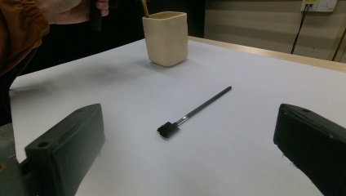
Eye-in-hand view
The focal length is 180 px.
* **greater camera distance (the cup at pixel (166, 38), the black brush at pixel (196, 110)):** cup
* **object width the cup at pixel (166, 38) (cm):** 9.8
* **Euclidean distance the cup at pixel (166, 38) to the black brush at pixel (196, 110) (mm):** 187
